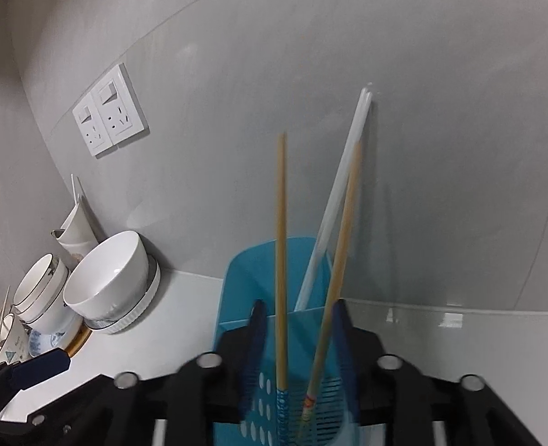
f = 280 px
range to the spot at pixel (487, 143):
0.14 m.
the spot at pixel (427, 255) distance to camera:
0.22 m.
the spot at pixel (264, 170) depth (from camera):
0.25 m.
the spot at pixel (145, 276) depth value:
0.41 m.
